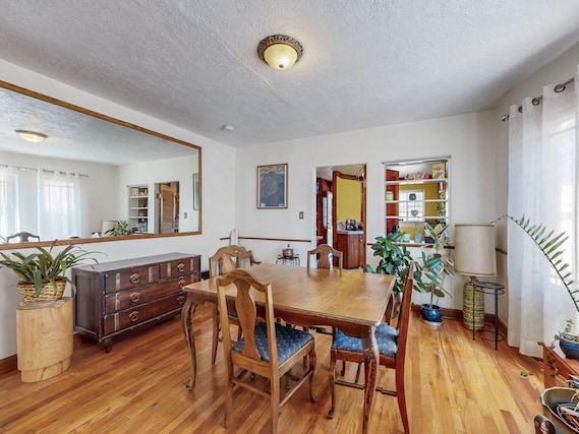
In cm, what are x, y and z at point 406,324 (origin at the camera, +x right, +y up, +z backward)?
(66, -60, -140)

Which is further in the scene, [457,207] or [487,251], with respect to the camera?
[457,207]

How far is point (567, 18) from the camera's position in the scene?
63.3 inches

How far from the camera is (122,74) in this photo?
227cm

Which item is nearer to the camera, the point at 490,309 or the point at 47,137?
the point at 47,137

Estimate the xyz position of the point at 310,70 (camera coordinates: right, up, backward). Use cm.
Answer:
(19, 128, -219)

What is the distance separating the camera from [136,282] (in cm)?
262

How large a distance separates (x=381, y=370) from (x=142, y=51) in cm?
318

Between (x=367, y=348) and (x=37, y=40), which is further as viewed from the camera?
(x=37, y=40)

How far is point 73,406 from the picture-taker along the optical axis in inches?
67.5

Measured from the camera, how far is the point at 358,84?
2444 mm

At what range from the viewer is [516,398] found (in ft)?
5.65

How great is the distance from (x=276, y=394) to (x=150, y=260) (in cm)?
220

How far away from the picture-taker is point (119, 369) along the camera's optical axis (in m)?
2.12

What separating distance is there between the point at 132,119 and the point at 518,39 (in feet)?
12.3

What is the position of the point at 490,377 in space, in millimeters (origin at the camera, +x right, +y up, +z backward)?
(1588, -1264, -1954)

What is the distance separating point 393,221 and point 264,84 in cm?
278

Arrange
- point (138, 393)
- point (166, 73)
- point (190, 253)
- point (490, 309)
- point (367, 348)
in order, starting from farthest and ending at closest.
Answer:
point (190, 253)
point (490, 309)
point (166, 73)
point (138, 393)
point (367, 348)

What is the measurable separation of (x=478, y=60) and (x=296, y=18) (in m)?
1.57

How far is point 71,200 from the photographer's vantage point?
2534 mm

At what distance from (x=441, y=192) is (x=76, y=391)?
4598 millimetres

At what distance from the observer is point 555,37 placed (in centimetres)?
178

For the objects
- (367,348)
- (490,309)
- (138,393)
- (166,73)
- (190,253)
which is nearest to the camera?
(367,348)
